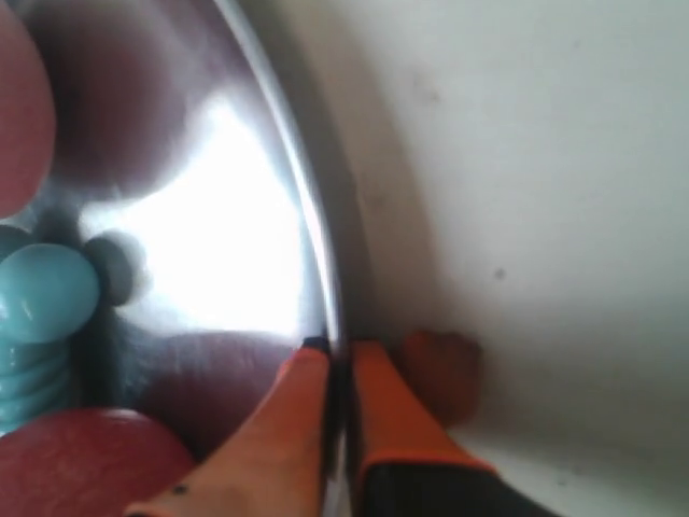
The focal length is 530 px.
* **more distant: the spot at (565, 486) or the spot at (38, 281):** the spot at (38, 281)
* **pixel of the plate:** (237, 248)
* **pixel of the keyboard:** can't see any keyboard
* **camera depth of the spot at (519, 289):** 4.0 inches
